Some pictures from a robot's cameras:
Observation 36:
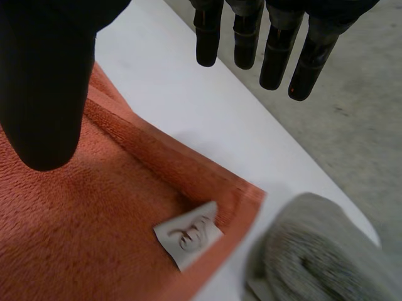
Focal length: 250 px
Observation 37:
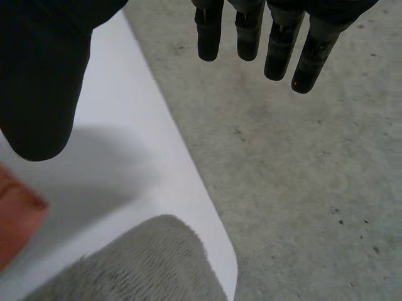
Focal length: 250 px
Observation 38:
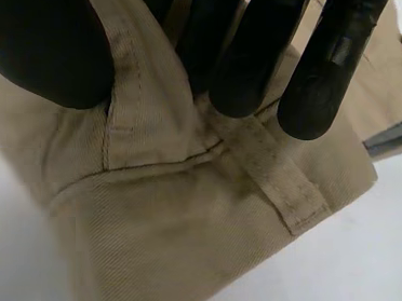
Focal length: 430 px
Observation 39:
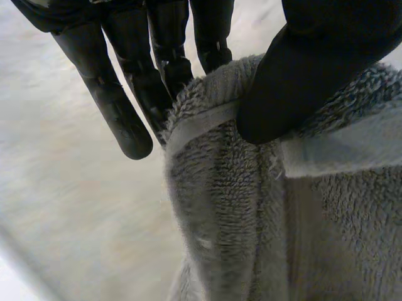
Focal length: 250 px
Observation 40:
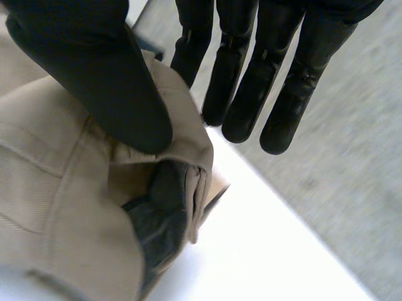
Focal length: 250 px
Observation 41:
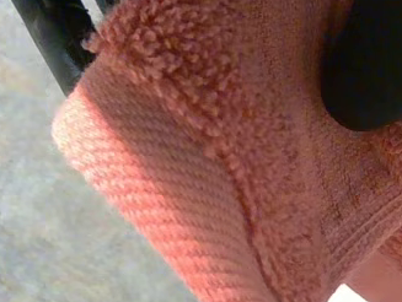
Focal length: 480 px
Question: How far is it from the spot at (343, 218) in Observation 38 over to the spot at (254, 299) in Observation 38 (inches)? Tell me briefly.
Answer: roughly 3.5 in

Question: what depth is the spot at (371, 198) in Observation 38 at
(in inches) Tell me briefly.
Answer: Estimated at 11.4 in.

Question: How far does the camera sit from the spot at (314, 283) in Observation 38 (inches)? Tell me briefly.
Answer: The depth is 9.3 in.

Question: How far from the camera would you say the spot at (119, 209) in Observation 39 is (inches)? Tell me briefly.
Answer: Roughly 23.0 in from the viewpoint.

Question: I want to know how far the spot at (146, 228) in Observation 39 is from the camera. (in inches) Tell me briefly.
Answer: That's 22.5 in.

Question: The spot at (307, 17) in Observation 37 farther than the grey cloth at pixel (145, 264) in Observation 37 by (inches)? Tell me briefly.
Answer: Around 11.9 in, I think.

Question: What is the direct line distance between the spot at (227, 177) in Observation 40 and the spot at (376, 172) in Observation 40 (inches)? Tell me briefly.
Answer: ~11.7 in

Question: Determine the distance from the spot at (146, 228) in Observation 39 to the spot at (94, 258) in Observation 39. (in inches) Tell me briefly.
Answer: About 5.4 in.

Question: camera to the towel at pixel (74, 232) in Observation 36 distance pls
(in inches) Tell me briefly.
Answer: It's roughly 5.6 in from the lens.

